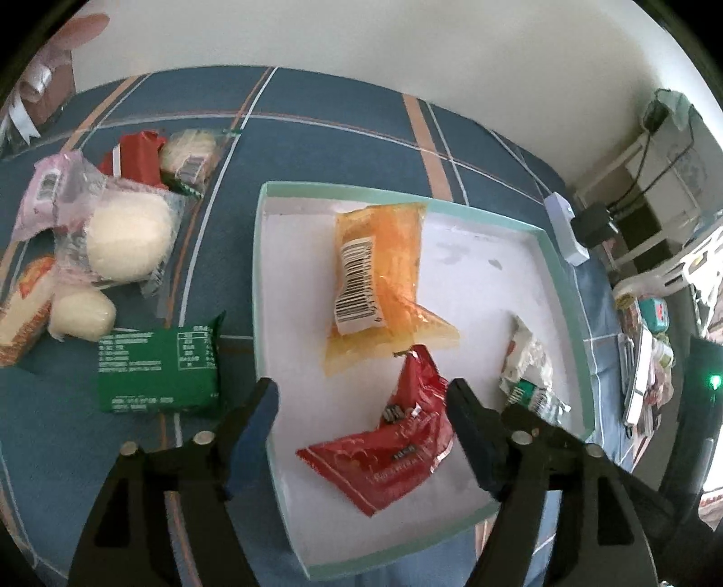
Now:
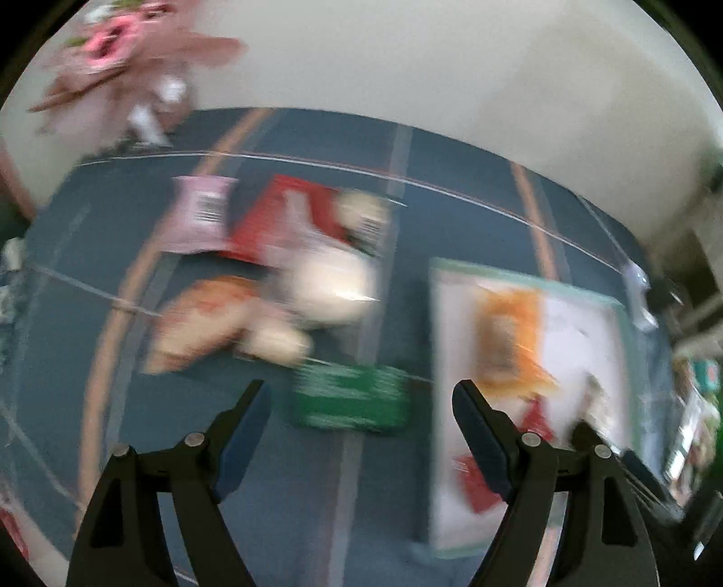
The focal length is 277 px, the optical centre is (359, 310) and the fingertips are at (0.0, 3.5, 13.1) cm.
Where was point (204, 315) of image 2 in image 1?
[24, 297]
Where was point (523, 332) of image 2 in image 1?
[386, 258]
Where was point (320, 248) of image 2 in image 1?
[109, 193]
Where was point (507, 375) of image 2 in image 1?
[362, 320]
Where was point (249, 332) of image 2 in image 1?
[52, 306]
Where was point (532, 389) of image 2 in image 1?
[414, 341]
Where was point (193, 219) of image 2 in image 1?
[31, 200]
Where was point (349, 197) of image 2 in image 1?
[184, 138]
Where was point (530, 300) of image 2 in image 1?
[402, 216]
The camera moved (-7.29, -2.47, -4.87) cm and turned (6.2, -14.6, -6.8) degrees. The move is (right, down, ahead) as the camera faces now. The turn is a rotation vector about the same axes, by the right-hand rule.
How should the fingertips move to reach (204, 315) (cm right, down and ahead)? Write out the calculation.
Match in image 1: (24, 297)
Lens distortion: too large to triangulate
Depth by eye ≈ 15.6 cm
Right of the camera ≈ -9.9 cm
Down from the camera ≈ 0.3 cm
From the fingertips = (right, down, depth) - fingertips = (-9.9, 0.3, 15.6) - (0.0, 3.5, 13.1) = (-9.9, -3.2, 2.5) cm
Would the fingertips close on that exact spot? no
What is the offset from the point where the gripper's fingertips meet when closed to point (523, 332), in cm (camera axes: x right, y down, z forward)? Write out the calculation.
Match in image 1: (386, 258)
Lens distortion: too large to triangulate
Depth by eye ≈ 18.1 cm
Right of the camera ≈ 12.2 cm
Down from the camera ≈ 1.7 cm
From the fingertips = (right, down, depth) - fingertips = (12.2, 1.7, 18.1) - (0.0, 3.5, 13.1) = (12.2, -1.8, 5.0) cm
Would the fingertips close on that exact spot? no
